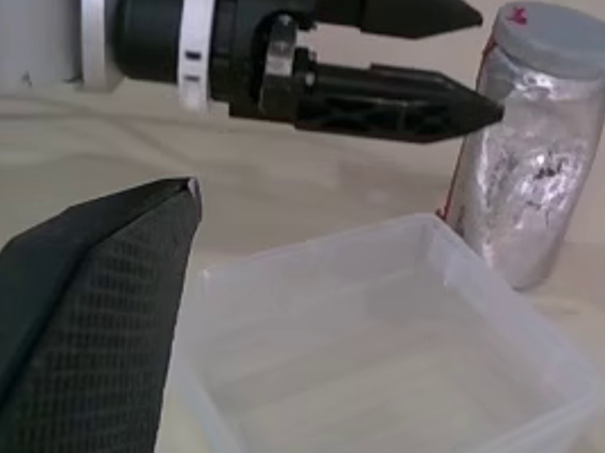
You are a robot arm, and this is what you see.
The photo places the surface at (327, 338) at a depth of 34 cm.
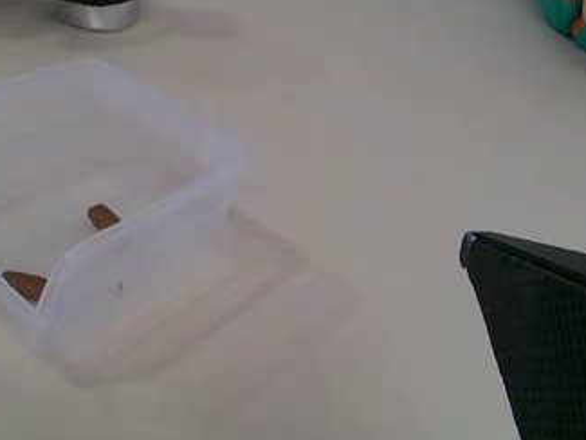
The photo places the surface at (173, 217) at a depth of 29 cm.
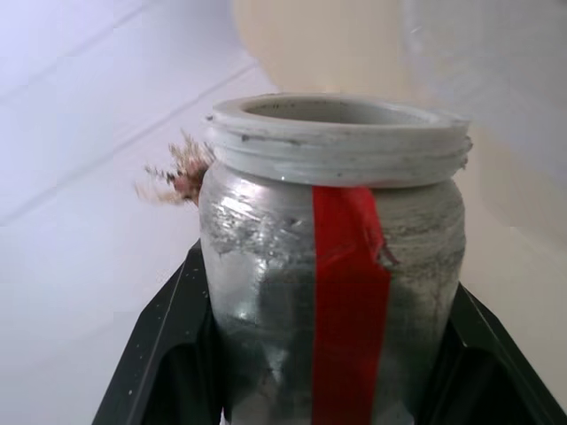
The photo places the surface at (407, 281) at a depth of 5 cm.
